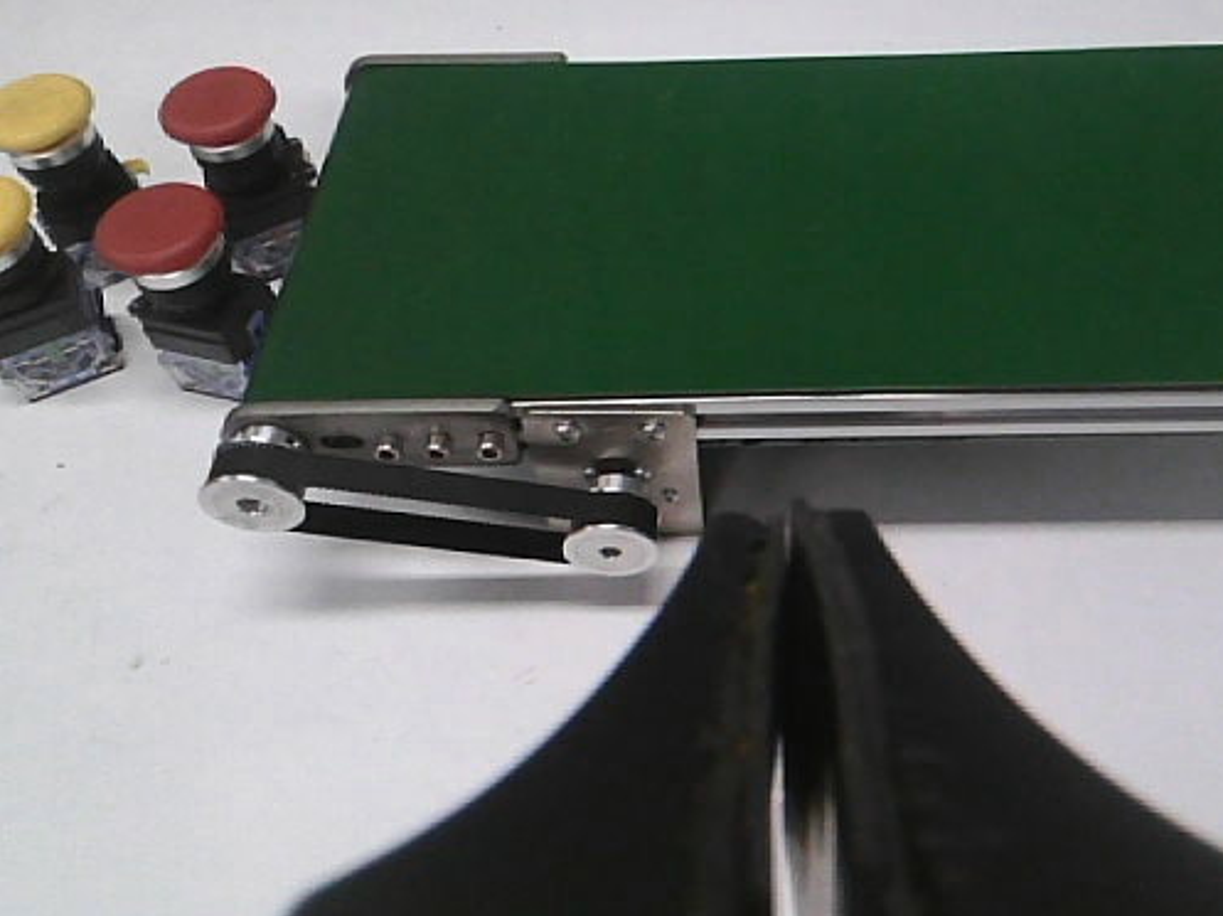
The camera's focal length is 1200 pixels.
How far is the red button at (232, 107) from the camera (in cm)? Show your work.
True span ≈ 3.7 cm
Opposite edges: (161, 107), (274, 107)
Apparent span = 274 - 161 = 113 px
Distance from the camera = focal length × true span / apparent span = 1200 × 3.7 / 113 = 39.3 cm
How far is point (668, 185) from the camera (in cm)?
39.8
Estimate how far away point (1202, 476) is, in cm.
40.7
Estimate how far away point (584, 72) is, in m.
0.435
